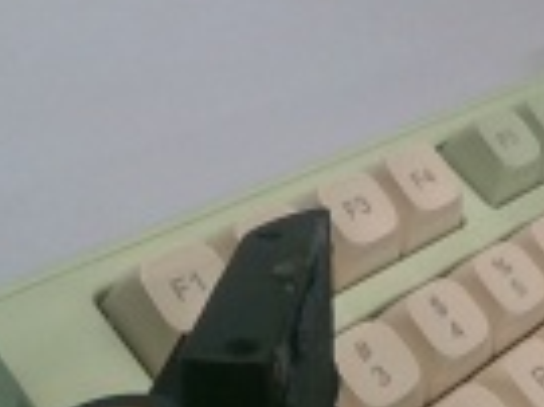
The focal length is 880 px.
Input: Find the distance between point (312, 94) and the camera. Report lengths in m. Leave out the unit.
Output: 0.252
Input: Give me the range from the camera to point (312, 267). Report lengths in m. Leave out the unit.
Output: 0.093
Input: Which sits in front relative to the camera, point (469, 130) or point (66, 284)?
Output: point (66, 284)
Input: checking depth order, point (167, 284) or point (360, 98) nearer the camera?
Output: point (167, 284)
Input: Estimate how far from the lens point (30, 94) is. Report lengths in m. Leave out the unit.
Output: 0.227
